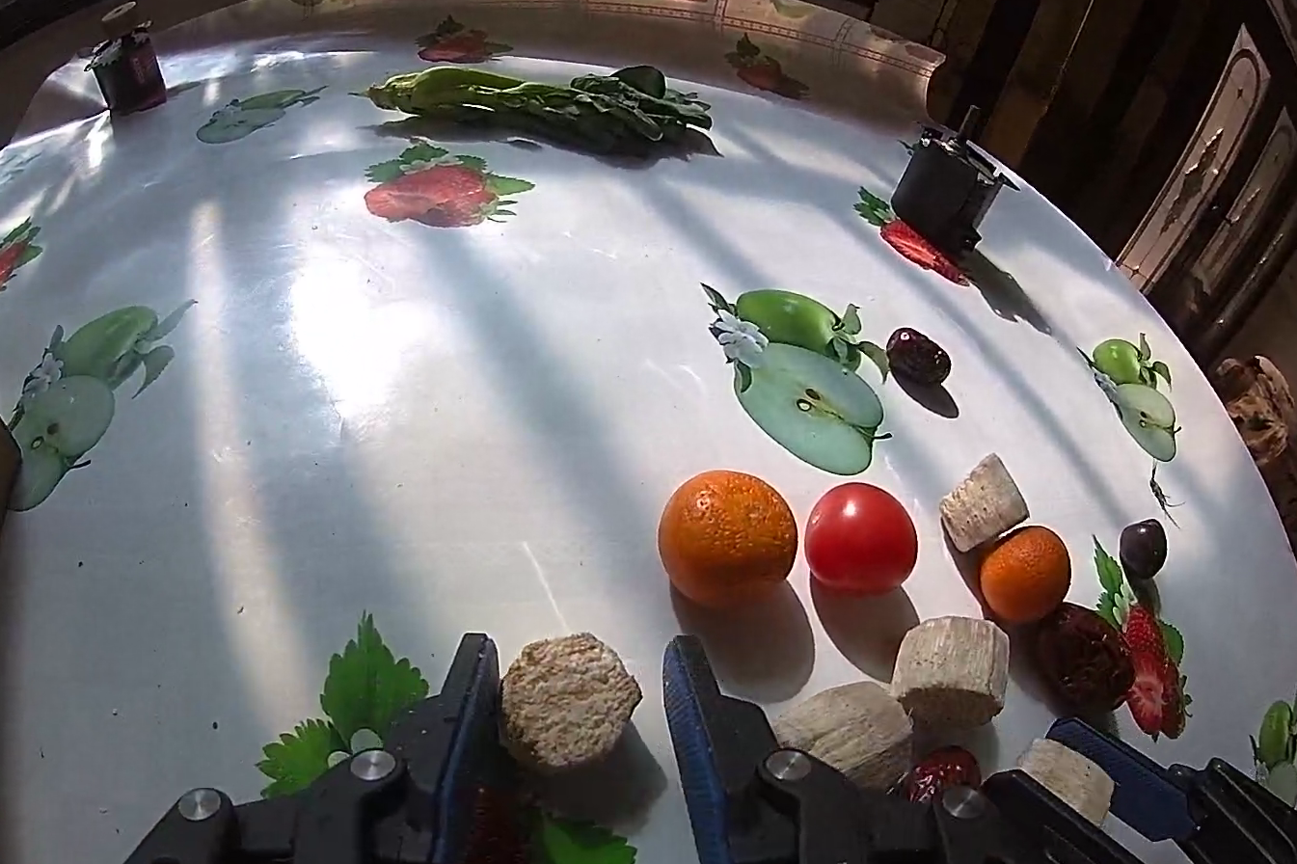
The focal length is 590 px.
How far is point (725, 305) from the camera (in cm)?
21.0
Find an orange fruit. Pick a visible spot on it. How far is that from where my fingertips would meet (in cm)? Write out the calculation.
Where the fingertips would meet: at (581, 651), depth ≈ 13.1 cm
Orange fruit: at (726, 531), depth ≈ 12.6 cm
Forward = object depth - fingertip depth = 12.6 - 13.1 = -0.5 cm
Right of the fingertips ≈ 3.2 cm
Down from the fingertips ≈ -2.7 cm
Distance = √(forward² + right² + down²) = √((-0.5)² + 3.2² + (-2.7)²) = 4.2 cm
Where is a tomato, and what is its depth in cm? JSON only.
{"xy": [860, 536], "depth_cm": 13.4}
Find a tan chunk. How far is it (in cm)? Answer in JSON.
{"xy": [571, 697], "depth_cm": 11.1}
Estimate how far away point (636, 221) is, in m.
0.235
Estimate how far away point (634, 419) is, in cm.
17.2
